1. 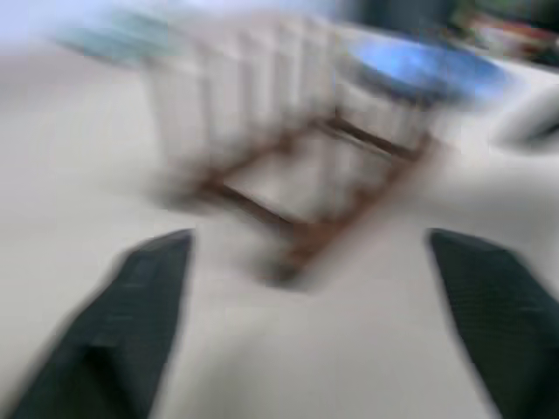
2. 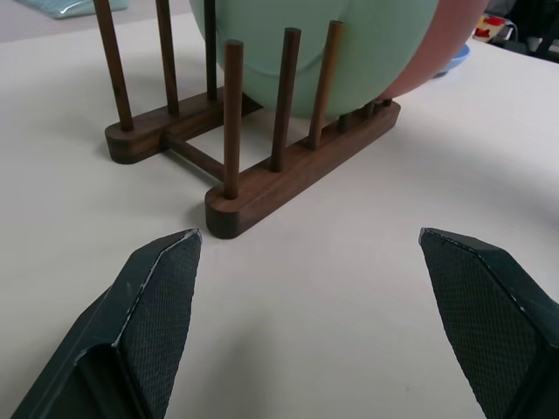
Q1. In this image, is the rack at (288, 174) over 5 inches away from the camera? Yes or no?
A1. Yes.

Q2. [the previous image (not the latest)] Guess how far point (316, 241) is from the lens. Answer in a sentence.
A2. The depth is 7.6 inches.

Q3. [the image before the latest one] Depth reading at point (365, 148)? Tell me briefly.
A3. 12.4 inches.

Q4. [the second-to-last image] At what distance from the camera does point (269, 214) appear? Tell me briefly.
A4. Close to 9.0 inches.

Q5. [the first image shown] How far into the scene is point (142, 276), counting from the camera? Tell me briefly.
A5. Around 2.7 inches.

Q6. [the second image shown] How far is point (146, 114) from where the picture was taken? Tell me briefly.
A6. 9.4 inches, roughly.

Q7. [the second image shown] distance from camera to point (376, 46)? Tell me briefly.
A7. Close to 7.2 inches.

